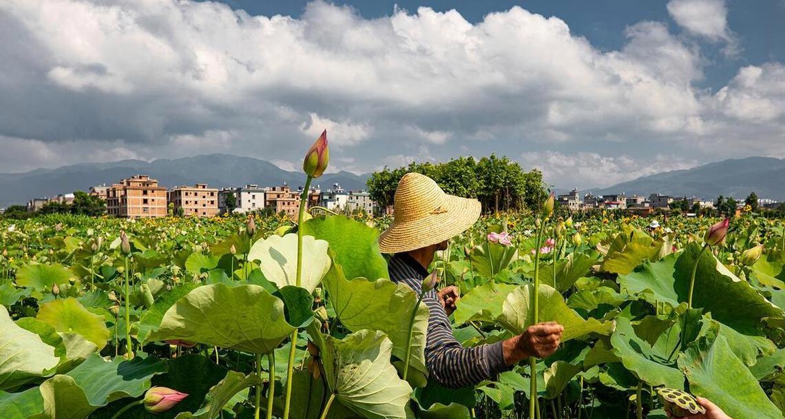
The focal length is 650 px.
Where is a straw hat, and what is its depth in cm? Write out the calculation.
Pixel: (425, 216)
Edge pixels: (379, 236), (476, 200)
Span in pixels = √((476 − 379)² + (236 − 200)²) = 103 px
Actual span ≈ 38.0 cm
Depth = focal length × actual span / span in pixels = 650 × 38.0 / 103 = 239.8 cm
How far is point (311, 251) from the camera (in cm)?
162.2
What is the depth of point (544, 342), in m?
1.703
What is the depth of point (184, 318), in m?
1.392
